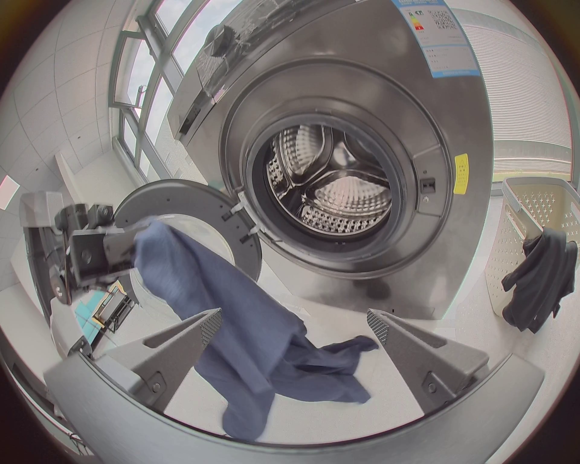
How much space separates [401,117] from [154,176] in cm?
348.3

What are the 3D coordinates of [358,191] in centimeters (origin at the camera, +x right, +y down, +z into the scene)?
(24.4, -14.3, 52.5)

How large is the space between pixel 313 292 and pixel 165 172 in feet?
9.160

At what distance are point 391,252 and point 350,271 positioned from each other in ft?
0.408

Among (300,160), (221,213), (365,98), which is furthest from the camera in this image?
(300,160)

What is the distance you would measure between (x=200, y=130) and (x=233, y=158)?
10.7cm

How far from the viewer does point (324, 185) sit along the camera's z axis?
1.926 ft

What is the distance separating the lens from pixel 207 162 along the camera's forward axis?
1.150 ft

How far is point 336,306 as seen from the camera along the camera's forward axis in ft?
1.834

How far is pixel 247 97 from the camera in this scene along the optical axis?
0.658 ft

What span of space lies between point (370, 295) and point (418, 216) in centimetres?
28.6

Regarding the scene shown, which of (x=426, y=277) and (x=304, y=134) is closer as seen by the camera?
(x=426, y=277)

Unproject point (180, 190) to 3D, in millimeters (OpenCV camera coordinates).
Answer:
(-251, -95, 308)

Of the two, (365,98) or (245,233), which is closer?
(365,98)

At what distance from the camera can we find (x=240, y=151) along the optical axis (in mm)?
291

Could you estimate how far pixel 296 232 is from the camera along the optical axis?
0.437m

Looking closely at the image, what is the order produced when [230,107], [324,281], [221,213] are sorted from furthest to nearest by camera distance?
1. [324,281]
2. [221,213]
3. [230,107]

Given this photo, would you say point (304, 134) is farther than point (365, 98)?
Yes

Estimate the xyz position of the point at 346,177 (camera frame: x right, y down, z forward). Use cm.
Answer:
(19.5, -19.0, 51.6)

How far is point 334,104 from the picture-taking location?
166 mm

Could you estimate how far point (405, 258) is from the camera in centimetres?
26.5

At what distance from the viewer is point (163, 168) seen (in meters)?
1.974

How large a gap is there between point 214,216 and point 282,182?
0.356 metres
